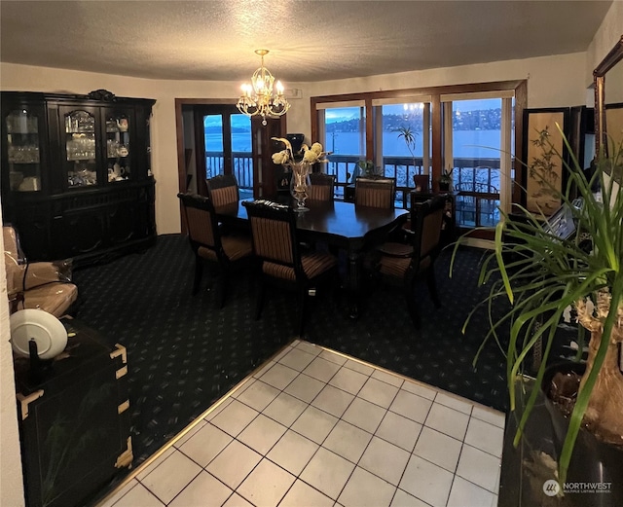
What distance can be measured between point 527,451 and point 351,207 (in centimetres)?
341

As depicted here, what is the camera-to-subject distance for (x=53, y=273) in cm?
309

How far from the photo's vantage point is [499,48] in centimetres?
420

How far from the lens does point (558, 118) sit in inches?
170

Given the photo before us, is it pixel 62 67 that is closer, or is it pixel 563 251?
pixel 563 251

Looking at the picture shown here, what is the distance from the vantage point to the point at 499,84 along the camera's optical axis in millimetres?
4980

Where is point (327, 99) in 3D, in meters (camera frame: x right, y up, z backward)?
(0.23, 2.25, -6.35)

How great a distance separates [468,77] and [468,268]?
229cm

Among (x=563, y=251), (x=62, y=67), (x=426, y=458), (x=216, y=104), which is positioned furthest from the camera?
(x=216, y=104)

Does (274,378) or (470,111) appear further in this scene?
(470,111)

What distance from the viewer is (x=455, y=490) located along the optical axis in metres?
1.86

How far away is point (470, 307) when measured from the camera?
3.77 m

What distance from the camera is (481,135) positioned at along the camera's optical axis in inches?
213

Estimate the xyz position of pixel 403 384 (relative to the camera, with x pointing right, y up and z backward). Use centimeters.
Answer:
(56, -80, -263)

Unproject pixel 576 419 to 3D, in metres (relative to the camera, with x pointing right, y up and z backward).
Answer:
(0.48, -0.30, -0.78)

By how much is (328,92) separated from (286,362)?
4.65 m

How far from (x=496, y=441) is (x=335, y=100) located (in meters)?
5.23

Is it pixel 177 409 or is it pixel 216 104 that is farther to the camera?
pixel 216 104

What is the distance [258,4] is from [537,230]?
7.79ft

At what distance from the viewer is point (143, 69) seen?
501cm

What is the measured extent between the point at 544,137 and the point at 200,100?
4394mm

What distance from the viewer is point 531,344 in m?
0.86

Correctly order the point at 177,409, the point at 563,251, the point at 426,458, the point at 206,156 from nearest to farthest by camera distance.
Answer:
1. the point at 563,251
2. the point at 426,458
3. the point at 177,409
4. the point at 206,156
